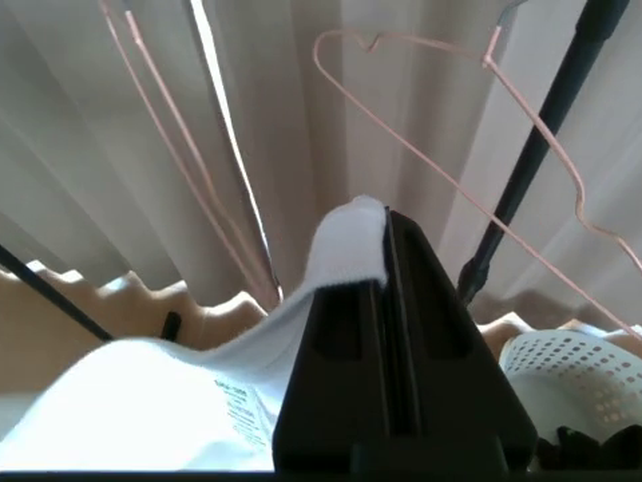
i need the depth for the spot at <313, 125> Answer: 75.7 cm
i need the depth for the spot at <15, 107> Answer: 80.1 cm
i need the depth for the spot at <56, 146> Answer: 88.5 cm
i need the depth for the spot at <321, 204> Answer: 95.8 cm
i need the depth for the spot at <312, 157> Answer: 84.5 cm
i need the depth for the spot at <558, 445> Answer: 114.7 cm
